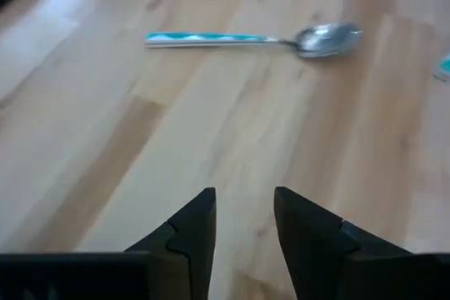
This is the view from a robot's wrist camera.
finger-to-spoon at pixel (326,40) gap - 15.6 cm
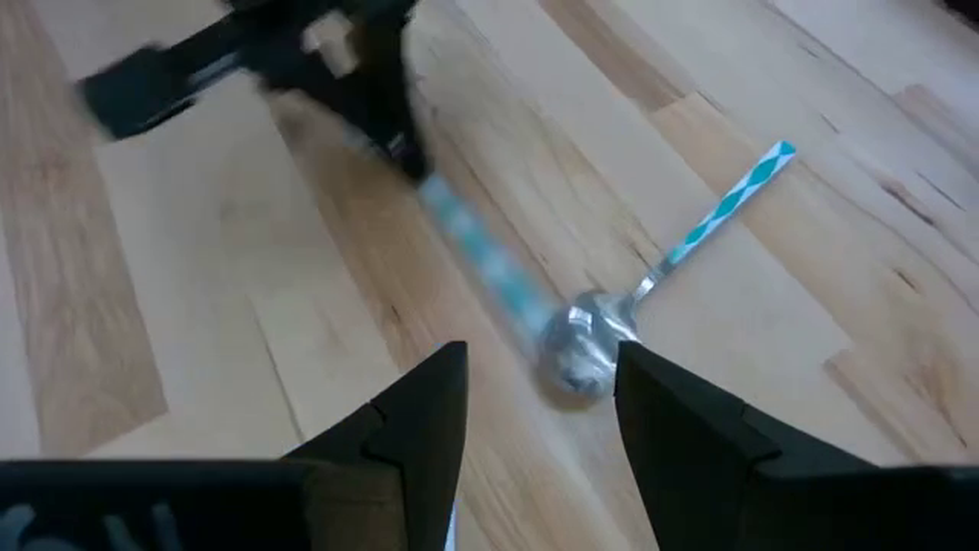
finger-to-handle at pixel (780,153) gap - 20.2 cm
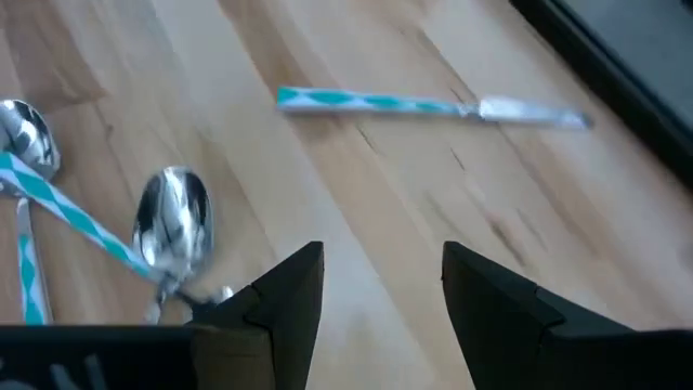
finger-to-teal-handled utensil at pixel (299,99) gap - 14.1 cm
